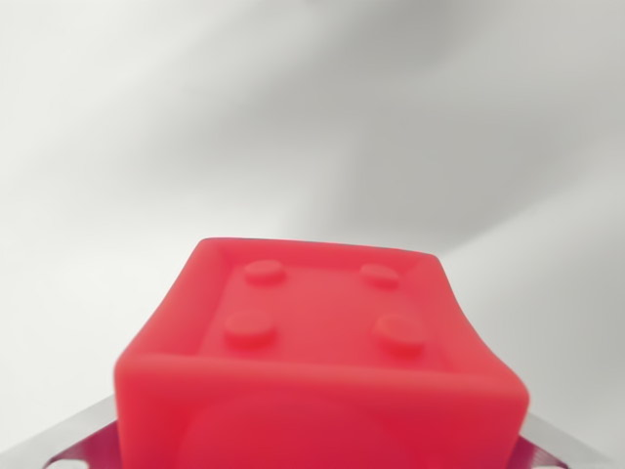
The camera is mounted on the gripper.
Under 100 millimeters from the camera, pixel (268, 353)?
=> yes
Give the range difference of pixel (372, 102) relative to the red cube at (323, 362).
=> approx. 114 millimeters
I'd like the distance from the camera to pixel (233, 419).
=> approx. 68 millimeters
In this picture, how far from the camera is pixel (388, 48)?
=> approx. 178 millimeters
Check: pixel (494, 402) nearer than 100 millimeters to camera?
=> yes
